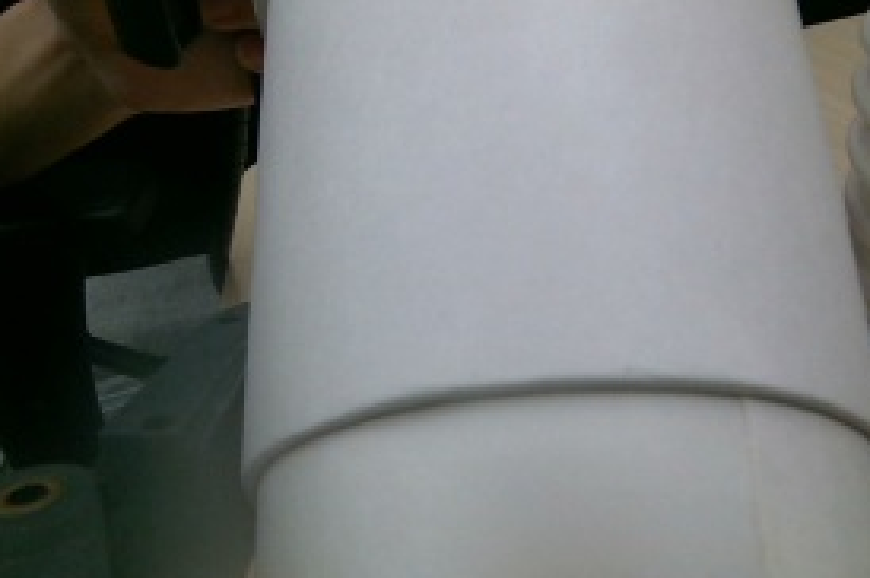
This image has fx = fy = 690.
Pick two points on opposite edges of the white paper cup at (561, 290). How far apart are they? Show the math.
Physical size ~ 6.1 cm
Edge pixels: (252, 290), (858, 290)
Apparent size = 858 - 252 = 606 px
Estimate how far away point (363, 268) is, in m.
0.06
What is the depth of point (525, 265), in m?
0.06
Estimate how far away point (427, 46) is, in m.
0.06
